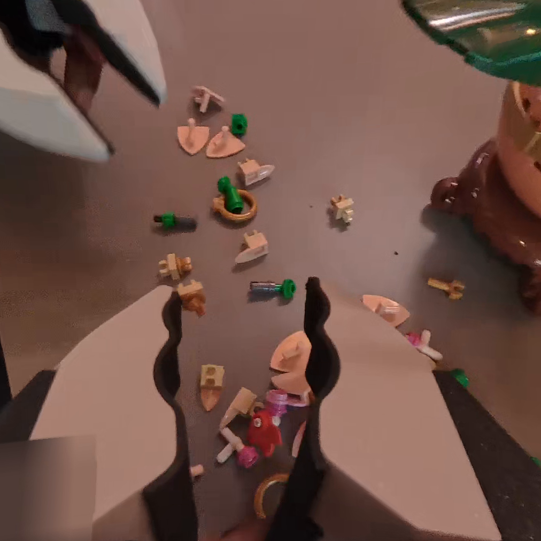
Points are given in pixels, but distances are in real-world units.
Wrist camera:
Point [408, 106] and point [251, 24] are 111 millimetres apart.
Ranking point [439, 86] and point [454, 327] by depth, the farther comes out as point [439, 86].
The depth at point [408, 106] is 247 millimetres.
The distance from the camera to point [171, 137] comes out to 231 millimetres.
Seen from the camera, point [251, 24] lies at a depth of 283 millimetres.
